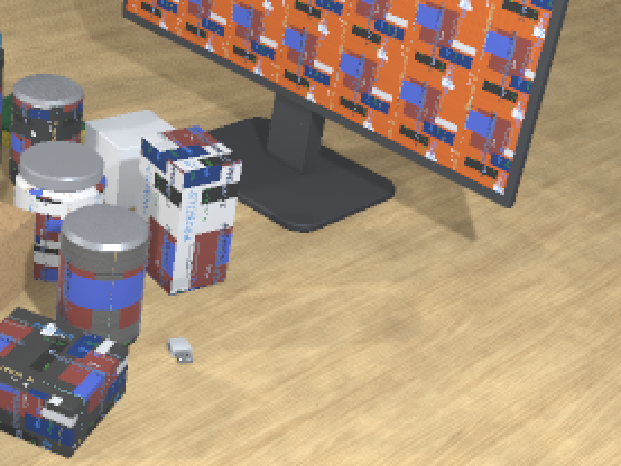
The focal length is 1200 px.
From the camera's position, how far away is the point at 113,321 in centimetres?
99.2

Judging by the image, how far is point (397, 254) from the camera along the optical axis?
1.234 meters

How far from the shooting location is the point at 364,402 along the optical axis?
1015 millimetres

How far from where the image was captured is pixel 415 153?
120.4 centimetres

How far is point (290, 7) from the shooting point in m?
1.257

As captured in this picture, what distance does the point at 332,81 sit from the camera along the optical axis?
1248 millimetres

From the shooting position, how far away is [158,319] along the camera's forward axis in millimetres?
1068

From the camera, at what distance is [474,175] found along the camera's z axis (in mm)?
1165

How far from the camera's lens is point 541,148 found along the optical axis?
1506mm
